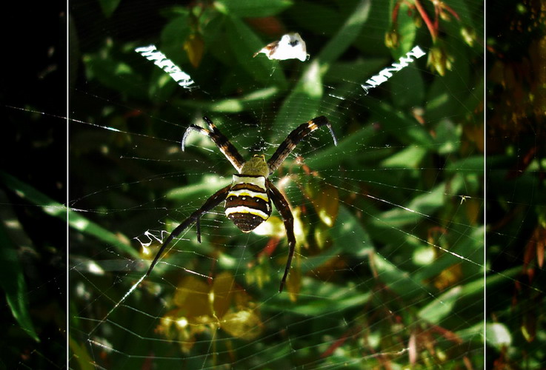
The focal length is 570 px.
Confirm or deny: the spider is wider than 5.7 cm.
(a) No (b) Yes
a
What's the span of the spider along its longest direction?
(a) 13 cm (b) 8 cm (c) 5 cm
c
